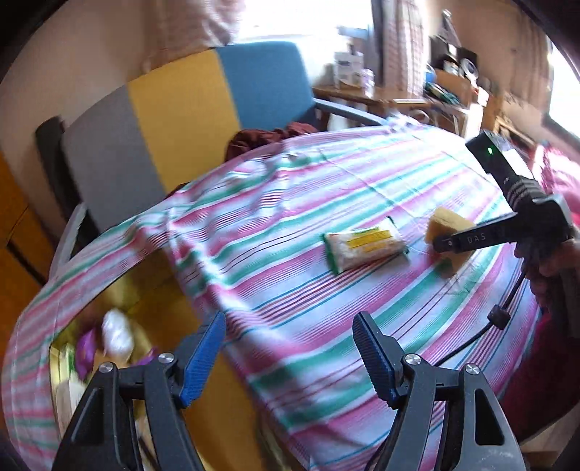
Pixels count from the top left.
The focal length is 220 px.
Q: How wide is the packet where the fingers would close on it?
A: ~4.1 centimeters.
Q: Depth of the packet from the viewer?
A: ~24.8 centimeters.
